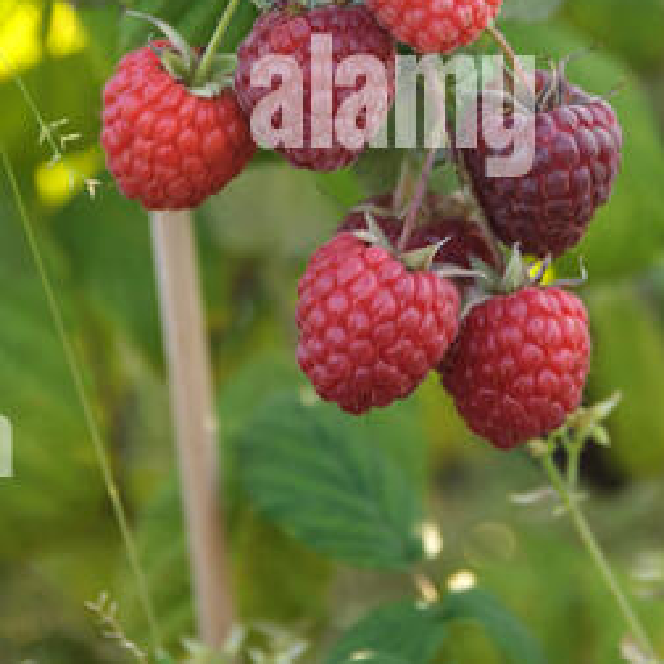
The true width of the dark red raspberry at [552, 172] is 2.1 cm.
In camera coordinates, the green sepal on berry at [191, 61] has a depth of 27.7 cm.
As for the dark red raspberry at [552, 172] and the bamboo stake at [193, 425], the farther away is the bamboo stake.
